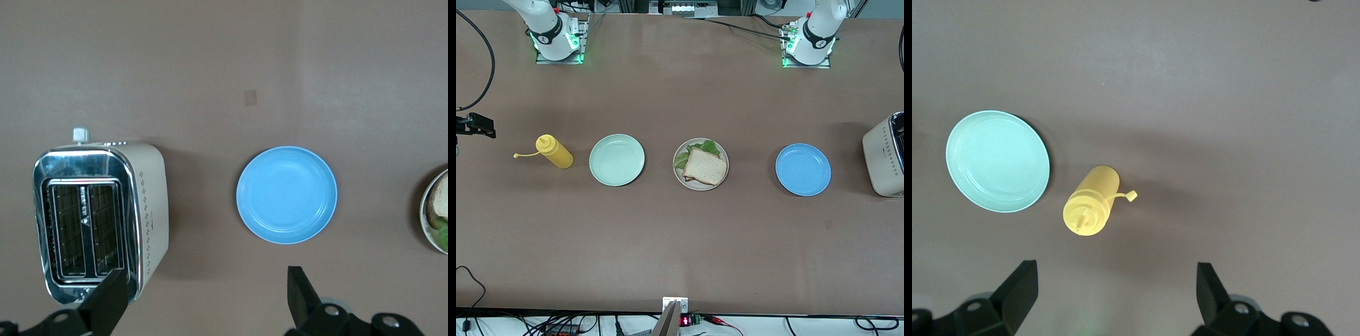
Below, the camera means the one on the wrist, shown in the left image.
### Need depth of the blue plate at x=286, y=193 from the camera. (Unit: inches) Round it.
22 inches, roughly.

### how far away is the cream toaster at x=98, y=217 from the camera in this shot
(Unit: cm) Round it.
About 40 centimeters.

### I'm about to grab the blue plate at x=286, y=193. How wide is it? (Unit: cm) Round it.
Approximately 20 centimeters.

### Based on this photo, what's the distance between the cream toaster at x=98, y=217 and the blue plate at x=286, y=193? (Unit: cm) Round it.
Around 35 centimeters.

